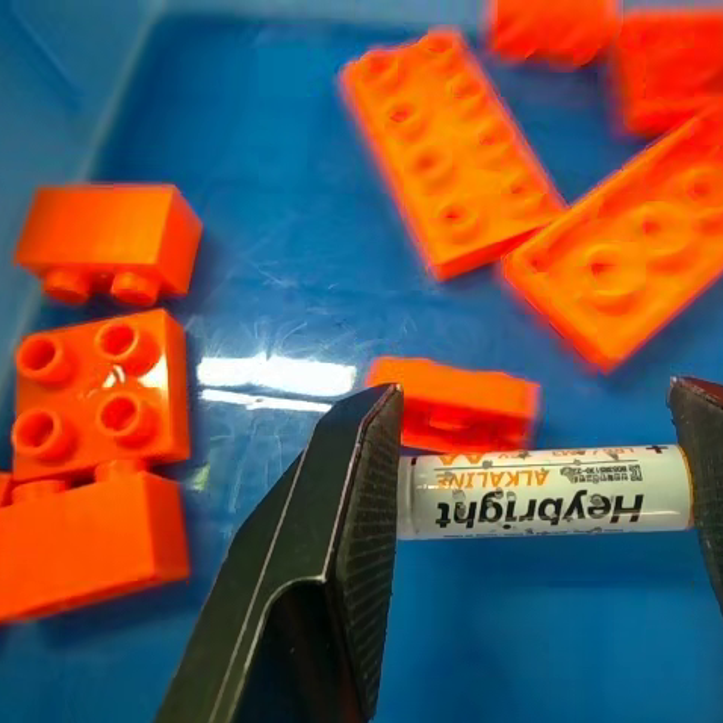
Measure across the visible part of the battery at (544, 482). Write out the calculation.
Physical size ≈ 1.4 cm
Endpoints: (543, 451), (546, 535)
Size in pixels = √((546 - 543)² + (535 - 451)²) = 84 px
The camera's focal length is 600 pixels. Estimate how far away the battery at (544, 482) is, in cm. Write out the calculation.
Depth = focal length · physical size / size in pixels = 600 · 1.4 / 84 = 10.0 cm
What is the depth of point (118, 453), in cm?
11.4
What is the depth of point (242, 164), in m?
0.15
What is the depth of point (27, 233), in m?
0.12
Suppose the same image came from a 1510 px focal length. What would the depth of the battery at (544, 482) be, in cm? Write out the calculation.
Depth = focal length · physical size / size in pixels = 1510 · 1.4 / 84 = 25.2 cm
